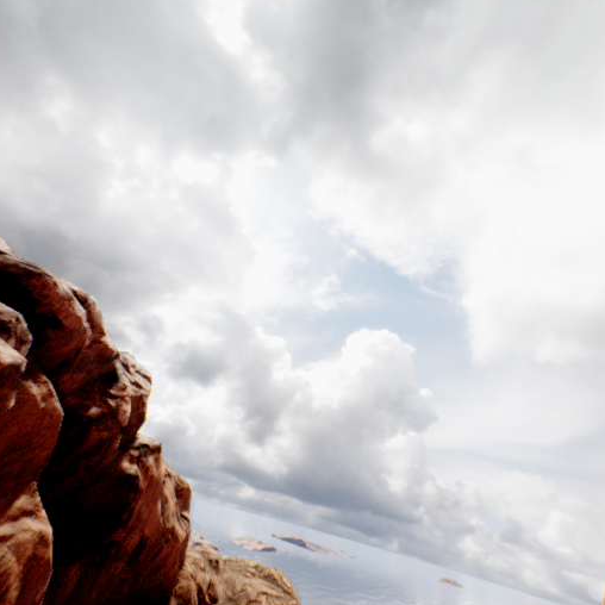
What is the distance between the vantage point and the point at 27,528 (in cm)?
812

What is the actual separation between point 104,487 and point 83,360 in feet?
14.7

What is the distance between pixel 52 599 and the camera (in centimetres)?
1038

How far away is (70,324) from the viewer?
10.5 meters

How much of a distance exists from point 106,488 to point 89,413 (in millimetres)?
2790

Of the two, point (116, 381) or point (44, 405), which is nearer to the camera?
point (44, 405)

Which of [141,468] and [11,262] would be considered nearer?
[11,262]

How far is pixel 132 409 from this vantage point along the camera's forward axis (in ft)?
49.8

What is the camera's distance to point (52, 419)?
9.25 meters

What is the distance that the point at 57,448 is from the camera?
443 inches

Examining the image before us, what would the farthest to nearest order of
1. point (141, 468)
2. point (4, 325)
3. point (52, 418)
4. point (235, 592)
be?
point (235, 592), point (141, 468), point (52, 418), point (4, 325)

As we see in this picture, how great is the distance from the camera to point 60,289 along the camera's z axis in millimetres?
10273

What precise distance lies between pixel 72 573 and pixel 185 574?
24.9ft

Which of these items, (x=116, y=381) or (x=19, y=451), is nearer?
(x=19, y=451)

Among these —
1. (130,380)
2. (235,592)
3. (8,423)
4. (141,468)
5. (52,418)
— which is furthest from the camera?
(235,592)

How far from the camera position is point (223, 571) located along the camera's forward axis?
2096 cm

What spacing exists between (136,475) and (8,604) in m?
6.49

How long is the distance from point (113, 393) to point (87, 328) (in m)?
3.24

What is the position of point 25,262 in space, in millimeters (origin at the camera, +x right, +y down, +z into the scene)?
(-7302, -1015, 9862)

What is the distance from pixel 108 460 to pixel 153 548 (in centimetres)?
526

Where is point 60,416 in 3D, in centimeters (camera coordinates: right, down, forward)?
(-622, 294, 951)

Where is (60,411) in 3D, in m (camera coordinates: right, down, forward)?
(-6.23, 2.83, 9.53)

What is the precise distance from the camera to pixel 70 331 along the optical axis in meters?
10.5
